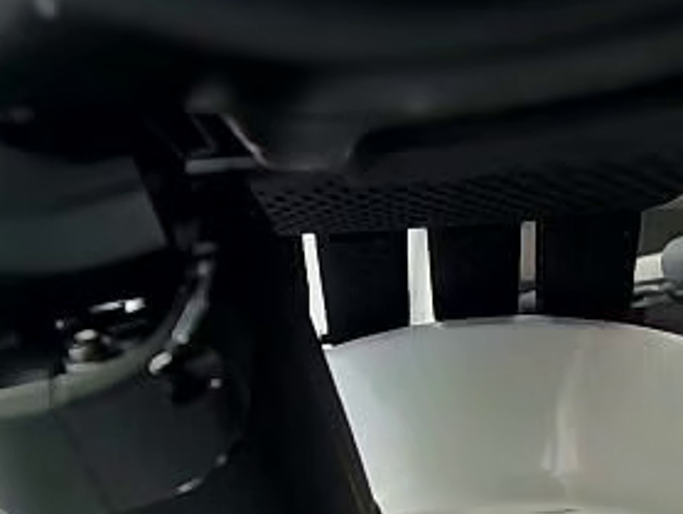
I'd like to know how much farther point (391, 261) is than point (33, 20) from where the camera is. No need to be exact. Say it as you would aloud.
eight centimetres
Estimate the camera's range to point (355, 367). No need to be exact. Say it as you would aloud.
eleven centimetres
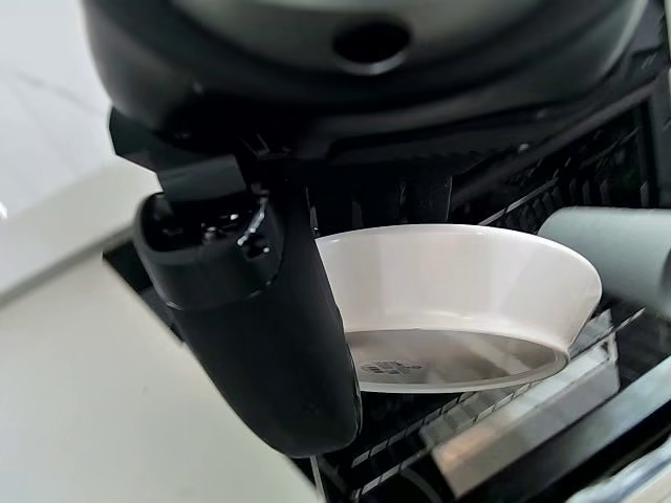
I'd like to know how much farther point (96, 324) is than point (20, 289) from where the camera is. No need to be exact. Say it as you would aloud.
four centimetres
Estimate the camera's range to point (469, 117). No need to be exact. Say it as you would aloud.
five centimetres
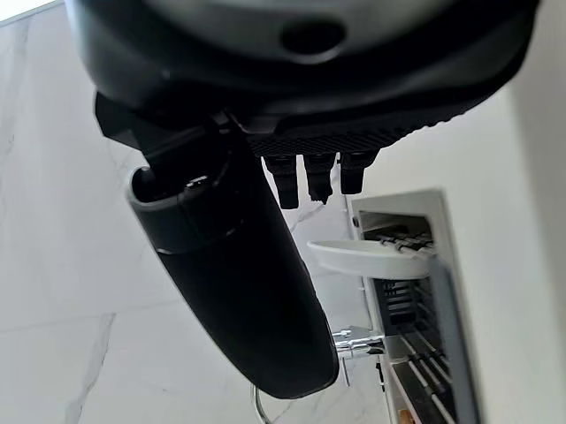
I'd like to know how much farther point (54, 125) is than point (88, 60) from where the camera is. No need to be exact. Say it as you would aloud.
sixty-four centimetres
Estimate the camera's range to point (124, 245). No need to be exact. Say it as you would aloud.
sixty-eight centimetres
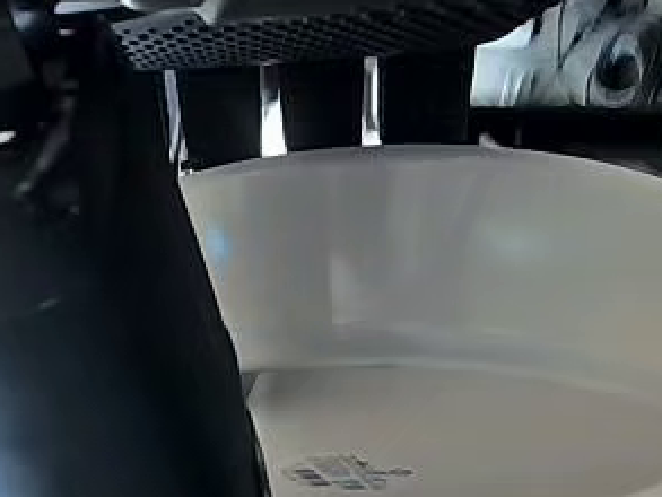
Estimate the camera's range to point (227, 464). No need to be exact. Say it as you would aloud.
seven centimetres
